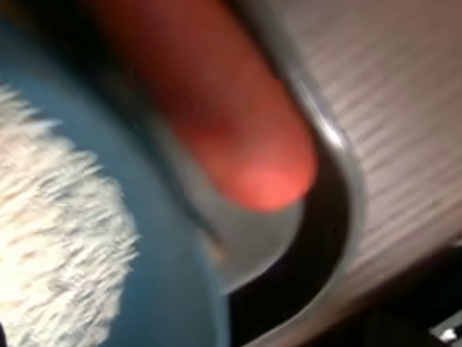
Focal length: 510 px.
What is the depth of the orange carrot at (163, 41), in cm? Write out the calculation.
Actual size ≈ 2.6 cm
Edges: (127, 65), (223, 2)
Apparent size = √((223 - 127)² + (65 - 2)²) = 115 px
Distance from the camera = focal length × actual size / apparent size = 510 × 2.6 / 115 = 11.5 cm
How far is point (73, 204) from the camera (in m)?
0.15
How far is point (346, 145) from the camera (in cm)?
14.3
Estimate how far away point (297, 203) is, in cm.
16.3
